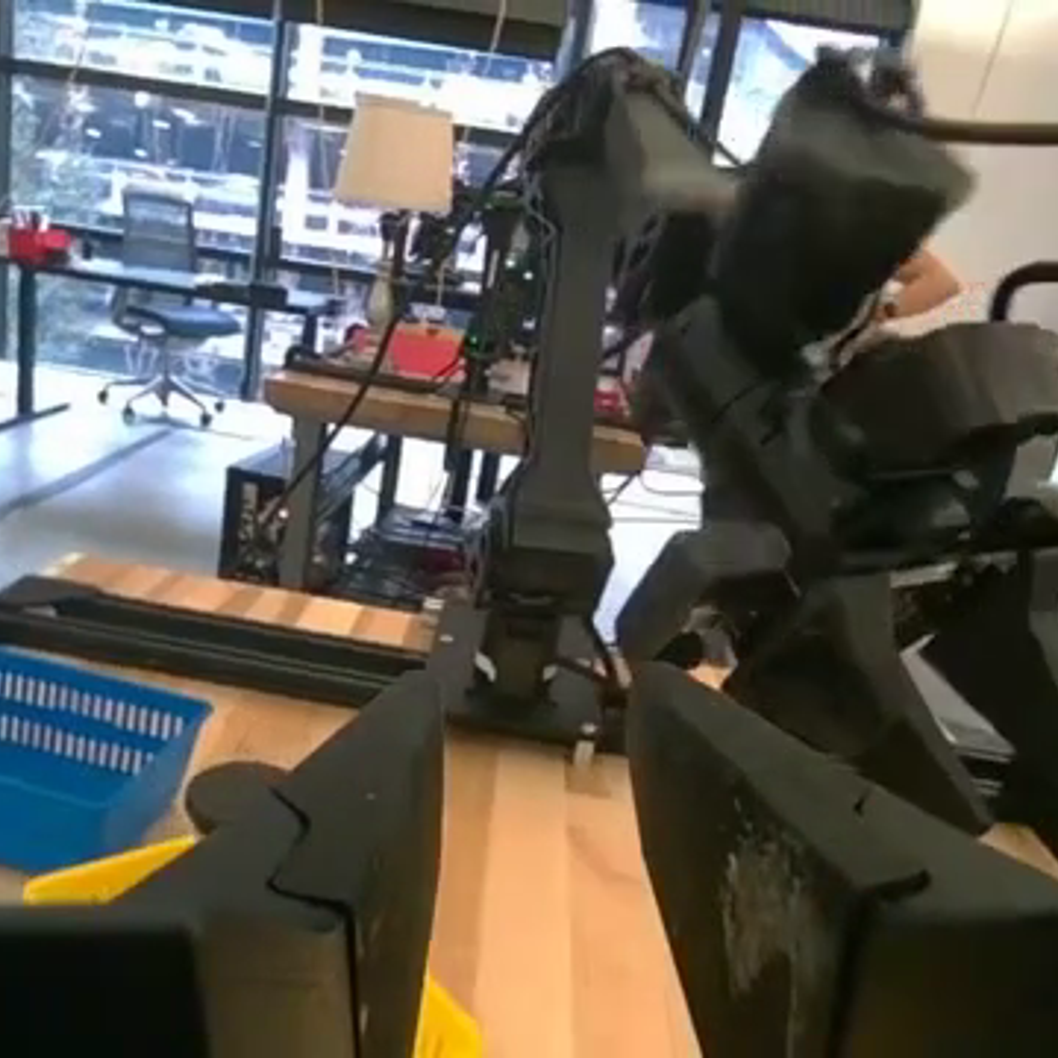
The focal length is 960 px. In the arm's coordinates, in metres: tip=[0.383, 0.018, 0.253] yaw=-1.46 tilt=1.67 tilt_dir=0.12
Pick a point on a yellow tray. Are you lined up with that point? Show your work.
Yellow tray: pixel (442, 1015)
Where the gripper would land, going straight down: below the picture
Error right in the picture ~ 0.014 m
Error up in the picture ~ 0.184 m
Picture right, in the arm's axes = (cos(yaw), sin(yaw)) = (cos(-1.46), sin(-1.46)) = (0.111, -0.994)
Picture up, in the arm's axes = (-sin(yaw), cos(yaw)) = (0.994, 0.111)
Move = error right * picture right + error up * picture up = 0.014 * (0.111, -0.994) + 0.184 * (0.994, 0.111) = (0.184, 0.007) m
New position = tip + move = (0.383, 0.018) + (0.184, 0.007) = (0.567, 0.025) m
Distance to move = sqrt(0.184**2 + 0.007**2) = 0.184 m
Lined up (within 0.02 m)? 0.184 >= 0.02, so no
